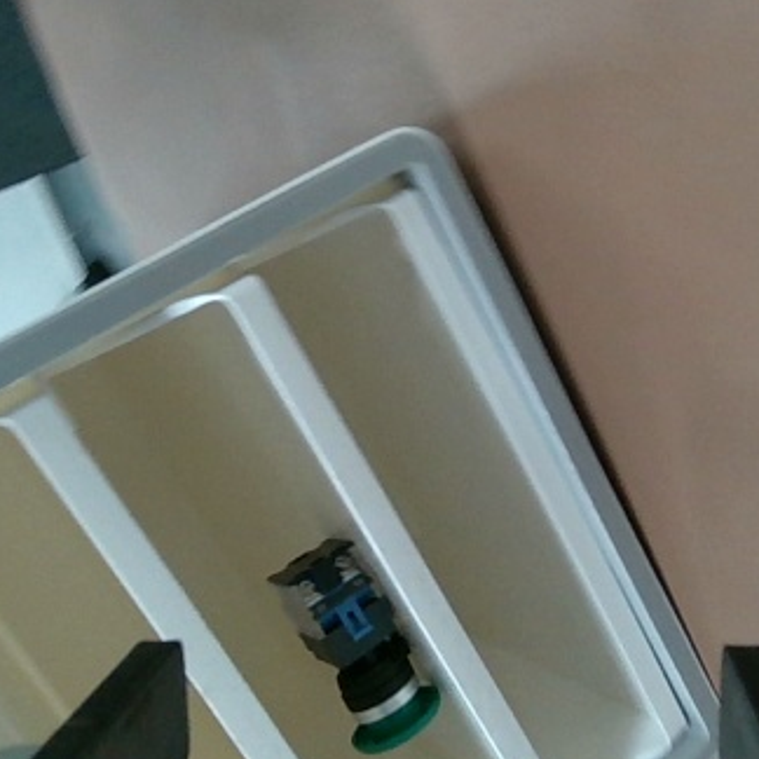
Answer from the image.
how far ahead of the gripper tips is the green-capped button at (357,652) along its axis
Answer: 0.172 meters.
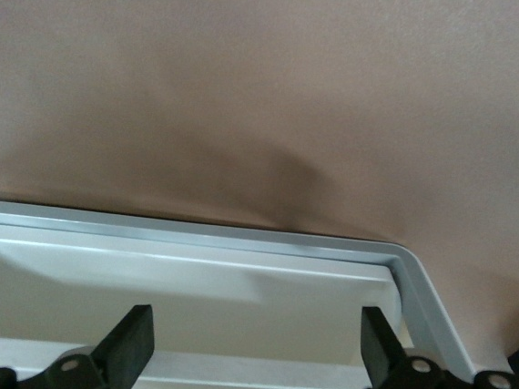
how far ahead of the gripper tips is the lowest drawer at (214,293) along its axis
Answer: 0.045 meters.
